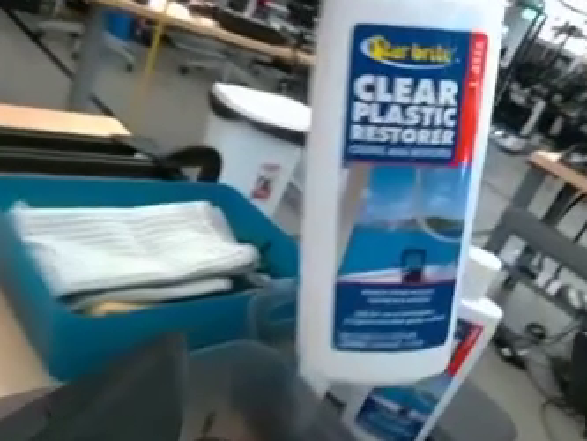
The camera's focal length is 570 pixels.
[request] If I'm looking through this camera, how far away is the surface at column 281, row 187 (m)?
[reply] It's roughly 2.398 meters from the lens.
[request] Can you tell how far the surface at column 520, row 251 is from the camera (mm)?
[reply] Looks like 3027 millimeters.
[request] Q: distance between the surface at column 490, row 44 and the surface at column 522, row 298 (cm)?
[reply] That's roughly 322.3 centimeters.
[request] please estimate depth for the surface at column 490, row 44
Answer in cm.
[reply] The depth is 20.4 centimeters.
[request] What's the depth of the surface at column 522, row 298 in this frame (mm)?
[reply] About 3137 millimeters.
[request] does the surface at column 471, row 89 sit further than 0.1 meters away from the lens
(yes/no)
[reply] yes
